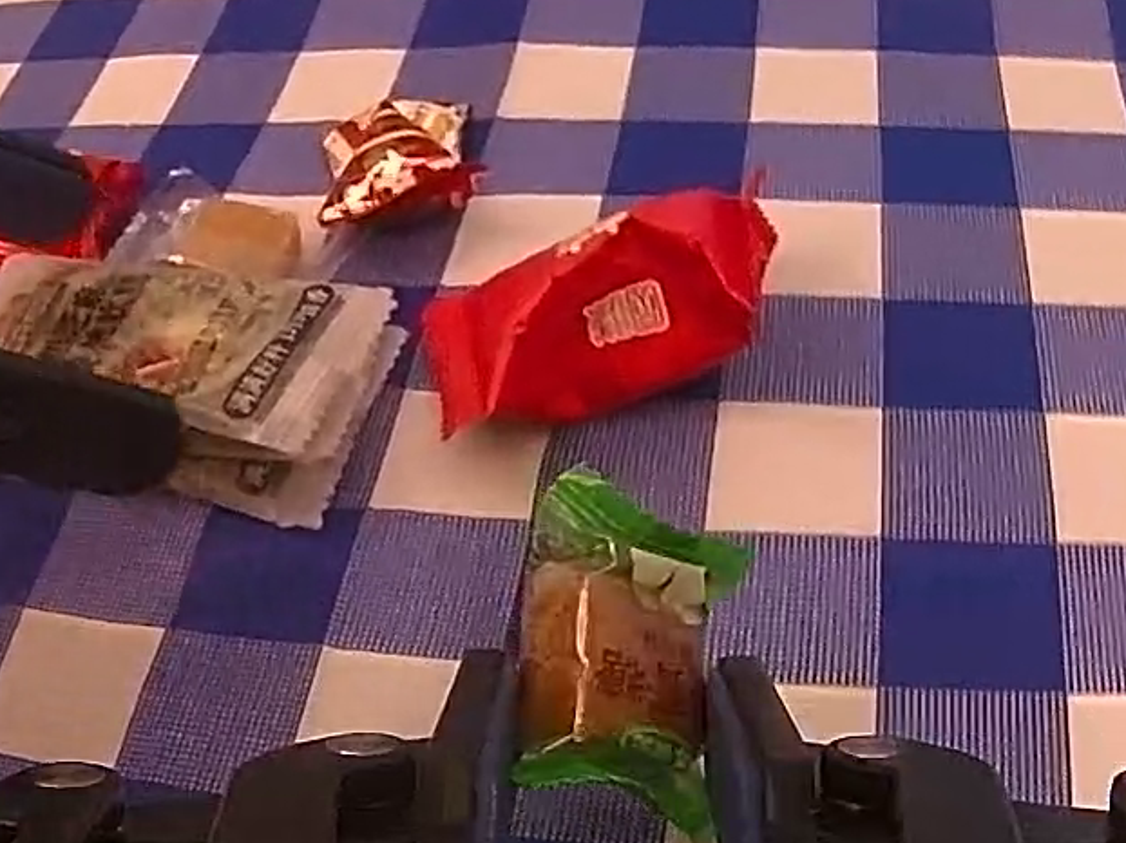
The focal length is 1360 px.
Before the grasp: does the red packet seen at <638, 299> fit within a 0.059 meters grip aperture?
Answer:
Yep.
Could you tell me how long the red packet seen at <638, 299> is in the real world?
Answer:
0.060 meters.
Find the depth of the red packet seen at <638, 299>.
Answer:
0.223 meters.
